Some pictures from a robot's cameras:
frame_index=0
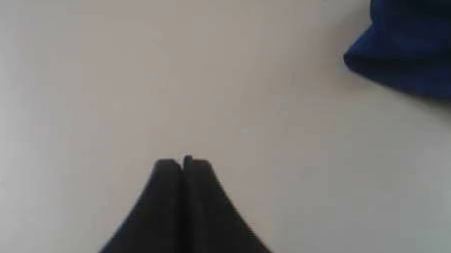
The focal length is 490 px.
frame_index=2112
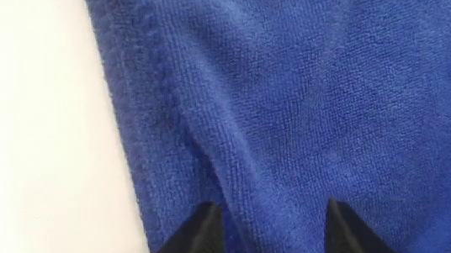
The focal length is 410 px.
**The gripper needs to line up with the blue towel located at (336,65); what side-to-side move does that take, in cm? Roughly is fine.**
right 2 cm

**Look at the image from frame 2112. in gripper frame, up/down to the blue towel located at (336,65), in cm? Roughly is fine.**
up 4 cm

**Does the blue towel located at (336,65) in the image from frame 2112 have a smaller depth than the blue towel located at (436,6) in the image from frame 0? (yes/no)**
yes

